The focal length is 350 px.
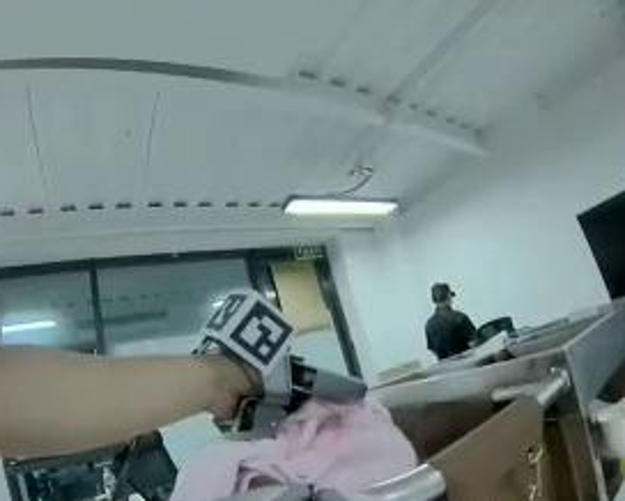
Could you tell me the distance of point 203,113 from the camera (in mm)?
2276

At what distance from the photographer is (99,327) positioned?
2.826m

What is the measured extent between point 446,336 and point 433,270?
1191mm

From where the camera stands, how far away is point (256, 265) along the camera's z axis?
12.386ft

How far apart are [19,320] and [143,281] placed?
121.2 cm

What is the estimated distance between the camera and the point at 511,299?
10.425ft

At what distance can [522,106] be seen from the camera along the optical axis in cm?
303.6

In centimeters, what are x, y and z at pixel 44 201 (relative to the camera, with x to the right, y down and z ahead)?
(-214.0, -46.5, 242.6)

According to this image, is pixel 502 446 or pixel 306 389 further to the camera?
pixel 306 389

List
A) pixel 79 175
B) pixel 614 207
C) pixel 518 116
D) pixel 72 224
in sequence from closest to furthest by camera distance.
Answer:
1. pixel 614 207
2. pixel 79 175
3. pixel 72 224
4. pixel 518 116

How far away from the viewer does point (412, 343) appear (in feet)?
12.823

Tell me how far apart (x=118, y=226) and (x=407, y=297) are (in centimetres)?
326.6

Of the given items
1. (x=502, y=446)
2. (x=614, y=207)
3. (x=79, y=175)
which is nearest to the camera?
(x=502, y=446)

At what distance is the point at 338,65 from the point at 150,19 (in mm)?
1284

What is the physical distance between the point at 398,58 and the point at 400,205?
2235mm

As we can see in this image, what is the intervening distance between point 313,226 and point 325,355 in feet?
4.723

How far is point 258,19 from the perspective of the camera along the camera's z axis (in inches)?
56.69

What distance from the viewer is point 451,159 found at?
3683 mm

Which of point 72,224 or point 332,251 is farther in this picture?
point 332,251

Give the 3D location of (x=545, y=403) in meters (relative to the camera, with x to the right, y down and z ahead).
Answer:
(0.250, 0.154, 0.302)

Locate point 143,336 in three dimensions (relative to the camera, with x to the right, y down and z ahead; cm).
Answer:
(-158.6, 76.9, 298.0)

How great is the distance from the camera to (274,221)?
11.926 ft

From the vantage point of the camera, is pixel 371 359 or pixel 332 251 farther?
pixel 332 251
